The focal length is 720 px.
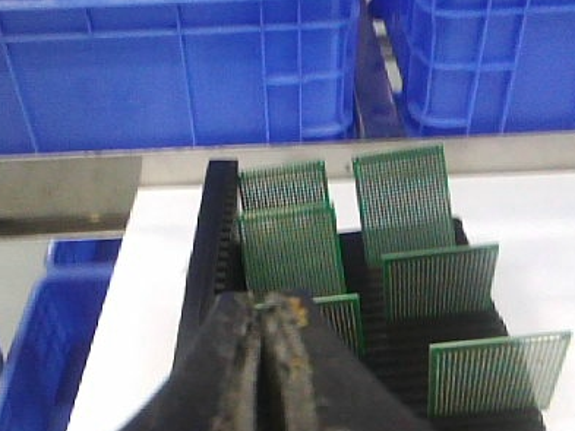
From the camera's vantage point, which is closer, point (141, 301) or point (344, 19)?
point (141, 301)

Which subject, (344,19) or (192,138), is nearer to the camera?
(344,19)

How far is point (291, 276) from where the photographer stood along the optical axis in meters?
0.439

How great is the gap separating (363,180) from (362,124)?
0.175 meters

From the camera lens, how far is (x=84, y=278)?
1042 millimetres

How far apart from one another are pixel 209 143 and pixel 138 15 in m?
0.134

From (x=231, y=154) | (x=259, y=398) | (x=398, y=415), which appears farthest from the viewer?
(x=231, y=154)

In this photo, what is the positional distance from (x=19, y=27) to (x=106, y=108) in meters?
0.096

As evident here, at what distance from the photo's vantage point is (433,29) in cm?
55.9

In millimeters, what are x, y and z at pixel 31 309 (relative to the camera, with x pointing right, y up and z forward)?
(-351, -128, 982)

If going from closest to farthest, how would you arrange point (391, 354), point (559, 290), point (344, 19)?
1. point (391, 354)
2. point (559, 290)
3. point (344, 19)

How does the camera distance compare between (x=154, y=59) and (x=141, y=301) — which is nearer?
(x=141, y=301)

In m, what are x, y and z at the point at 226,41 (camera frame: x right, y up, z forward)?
(-0.048, 0.137, 0.558)

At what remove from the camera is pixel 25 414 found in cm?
93.3

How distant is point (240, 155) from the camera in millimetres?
621

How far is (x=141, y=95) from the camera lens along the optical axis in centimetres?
59.2

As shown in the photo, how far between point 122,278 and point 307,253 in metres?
0.165

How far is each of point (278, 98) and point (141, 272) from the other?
0.184 meters

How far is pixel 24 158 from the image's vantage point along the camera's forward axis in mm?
619

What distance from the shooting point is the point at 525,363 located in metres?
0.344

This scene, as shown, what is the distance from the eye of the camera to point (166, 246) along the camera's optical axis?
563mm

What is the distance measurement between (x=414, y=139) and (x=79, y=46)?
11.45 inches

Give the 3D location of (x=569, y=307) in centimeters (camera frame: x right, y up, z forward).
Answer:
(18.6, -6.0, 49.0)
